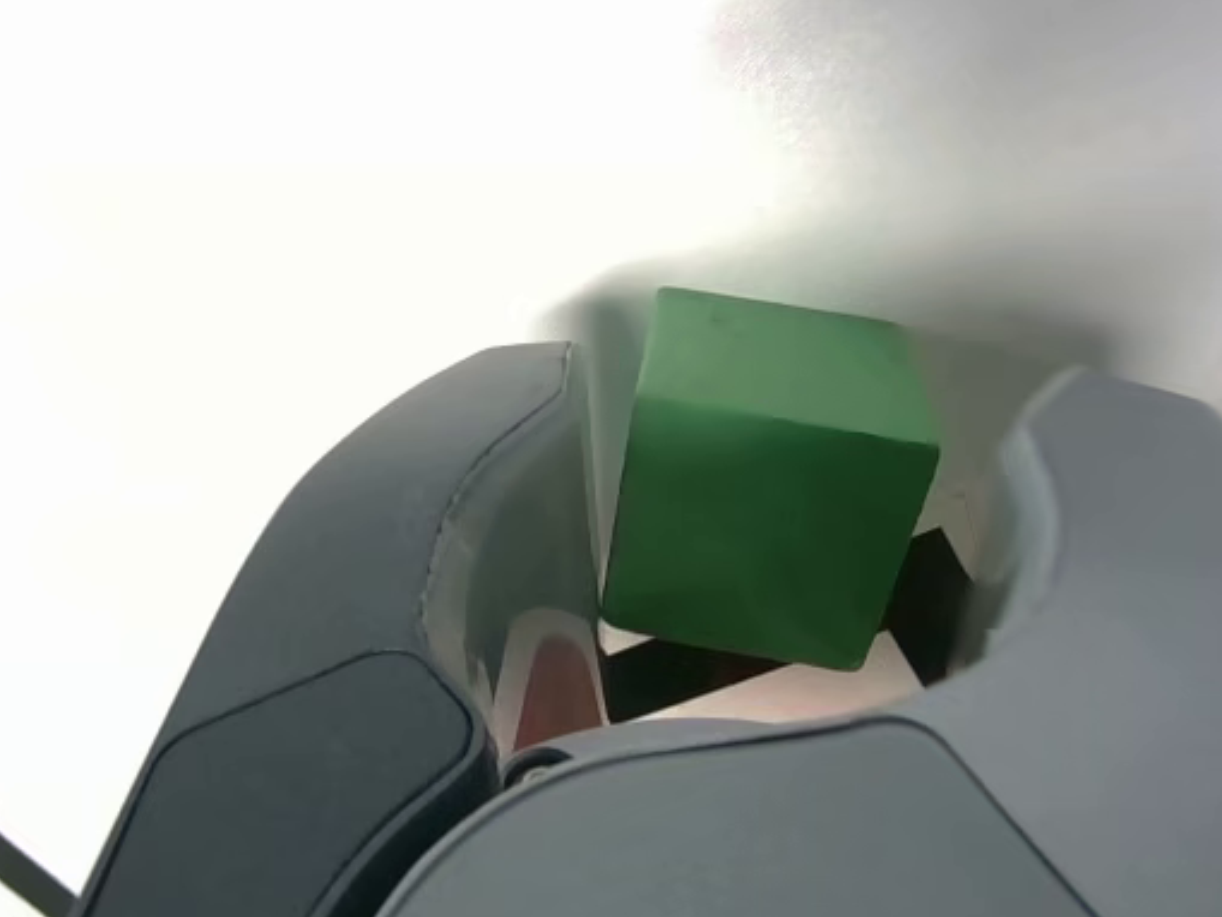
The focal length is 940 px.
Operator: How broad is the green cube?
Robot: It's about 3.8 cm across.
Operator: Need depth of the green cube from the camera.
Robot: The depth is 11.7 cm.
